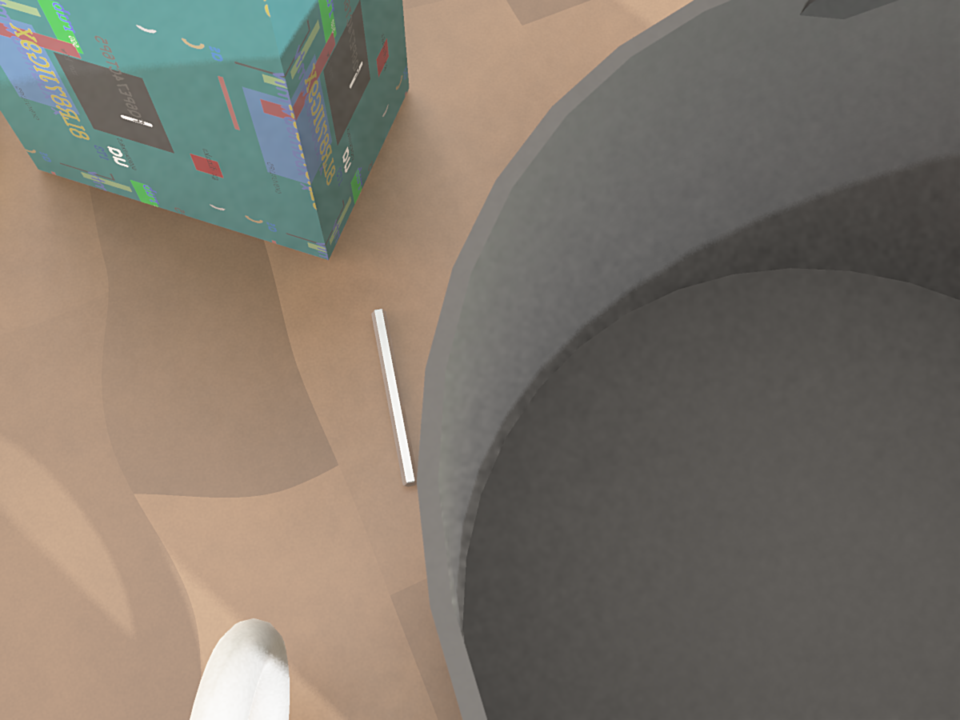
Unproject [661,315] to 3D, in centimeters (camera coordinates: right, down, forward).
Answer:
(4.9, -1.2, 28.1)

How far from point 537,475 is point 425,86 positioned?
0.425ft

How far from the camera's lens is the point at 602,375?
0.899 ft

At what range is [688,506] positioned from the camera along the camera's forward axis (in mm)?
259

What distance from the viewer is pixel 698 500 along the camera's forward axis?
26.0 cm

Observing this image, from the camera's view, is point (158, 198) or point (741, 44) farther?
point (158, 198)

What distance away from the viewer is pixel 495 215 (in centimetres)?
16.4

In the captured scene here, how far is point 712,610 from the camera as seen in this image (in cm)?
24.9

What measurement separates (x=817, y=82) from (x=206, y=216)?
16.6 cm

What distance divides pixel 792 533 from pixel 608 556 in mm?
46

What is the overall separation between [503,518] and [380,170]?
112mm

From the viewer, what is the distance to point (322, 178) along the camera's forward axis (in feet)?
0.87

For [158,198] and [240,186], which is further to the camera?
[158,198]

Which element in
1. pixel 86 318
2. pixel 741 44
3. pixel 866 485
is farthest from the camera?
pixel 86 318

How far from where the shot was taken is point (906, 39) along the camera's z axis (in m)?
0.21

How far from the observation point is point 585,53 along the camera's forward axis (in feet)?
1.06

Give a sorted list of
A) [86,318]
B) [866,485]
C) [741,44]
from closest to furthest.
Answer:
[741,44] → [866,485] → [86,318]

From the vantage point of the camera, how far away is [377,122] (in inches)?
11.63

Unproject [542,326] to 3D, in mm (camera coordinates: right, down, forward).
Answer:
(14, -8, 238)

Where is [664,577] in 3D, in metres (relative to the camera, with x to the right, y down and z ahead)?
(0.045, 0.053, 0.252)

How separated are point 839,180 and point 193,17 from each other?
15.3 cm

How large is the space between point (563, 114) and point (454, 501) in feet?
0.23
